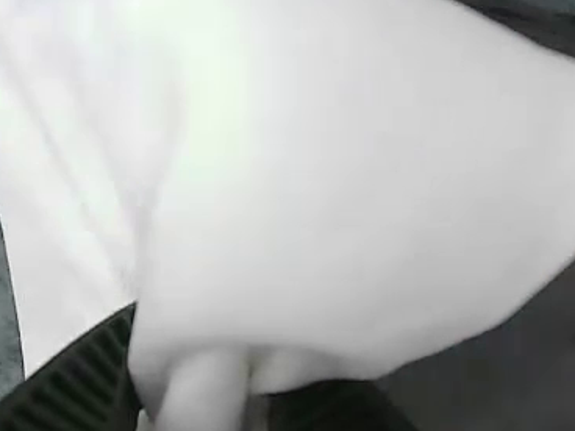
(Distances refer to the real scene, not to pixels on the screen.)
Measured point to point, the point at (97, 388) and the point at (22, 395) are 0.4 inches apart.
The point at (396, 427) and the point at (541, 13) are 8.1 inches apart.
The range from the camera to the point at (496, 423) is 10.5 inches.
From the viewpoint of this photo, the point at (97, 388) is 4.1 inches away.
The depth at the point at (22, 395) is 3.9 inches.
